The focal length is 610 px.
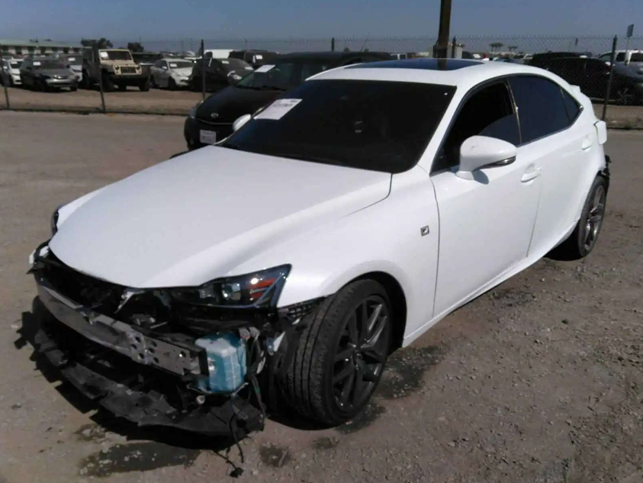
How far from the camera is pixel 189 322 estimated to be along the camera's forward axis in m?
2.47

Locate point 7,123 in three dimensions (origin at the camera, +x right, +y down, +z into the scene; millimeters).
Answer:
(-7274, -2733, 14147)

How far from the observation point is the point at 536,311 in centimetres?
428

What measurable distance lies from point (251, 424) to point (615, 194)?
659cm

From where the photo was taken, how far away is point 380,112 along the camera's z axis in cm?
378

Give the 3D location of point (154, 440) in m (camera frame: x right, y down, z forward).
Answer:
(-0.79, 0.95, 2.86)

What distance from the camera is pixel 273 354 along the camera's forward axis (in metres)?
2.61

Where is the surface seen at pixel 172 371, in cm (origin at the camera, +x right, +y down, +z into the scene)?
(-61, 53, 245)

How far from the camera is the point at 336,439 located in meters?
2.89

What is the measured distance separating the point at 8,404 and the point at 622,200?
6.84 meters

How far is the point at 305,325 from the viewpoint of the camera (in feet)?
8.64

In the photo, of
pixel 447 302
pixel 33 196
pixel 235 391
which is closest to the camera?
pixel 235 391

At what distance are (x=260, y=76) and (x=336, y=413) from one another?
800 cm

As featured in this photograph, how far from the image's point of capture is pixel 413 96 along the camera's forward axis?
149 inches

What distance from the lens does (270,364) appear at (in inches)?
104

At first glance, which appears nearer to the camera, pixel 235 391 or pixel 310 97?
pixel 235 391

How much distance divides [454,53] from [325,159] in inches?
500

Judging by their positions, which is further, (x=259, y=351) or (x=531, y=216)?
(x=531, y=216)

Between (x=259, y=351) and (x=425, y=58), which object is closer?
(x=259, y=351)

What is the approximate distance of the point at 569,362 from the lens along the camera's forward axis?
361 centimetres

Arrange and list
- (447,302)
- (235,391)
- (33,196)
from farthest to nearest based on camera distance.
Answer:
(33,196) > (447,302) > (235,391)

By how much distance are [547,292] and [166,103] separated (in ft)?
55.2

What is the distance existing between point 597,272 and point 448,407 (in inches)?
98.8
